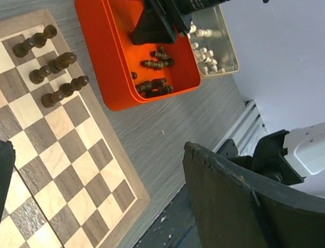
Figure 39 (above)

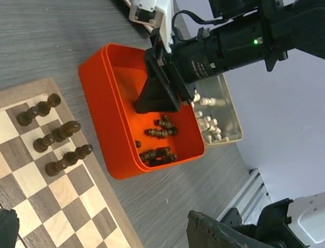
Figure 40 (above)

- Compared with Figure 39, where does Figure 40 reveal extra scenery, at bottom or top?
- Top
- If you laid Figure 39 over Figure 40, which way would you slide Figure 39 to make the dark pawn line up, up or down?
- Down
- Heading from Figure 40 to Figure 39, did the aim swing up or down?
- Down
